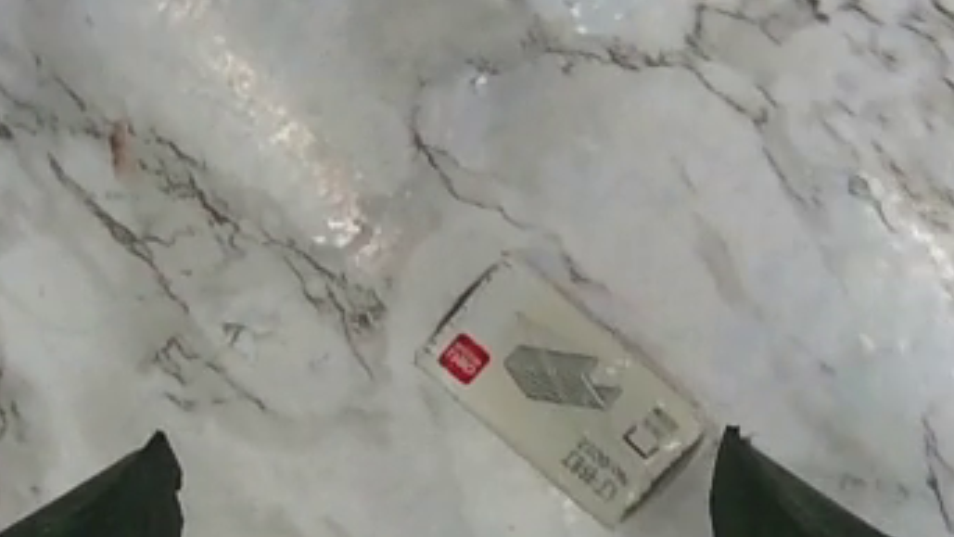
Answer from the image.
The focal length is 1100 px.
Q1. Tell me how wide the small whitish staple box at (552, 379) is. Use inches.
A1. 1.2 in

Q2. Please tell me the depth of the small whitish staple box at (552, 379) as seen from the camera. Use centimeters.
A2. 22.5 cm

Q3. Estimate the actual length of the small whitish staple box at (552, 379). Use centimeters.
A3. 5.5 cm

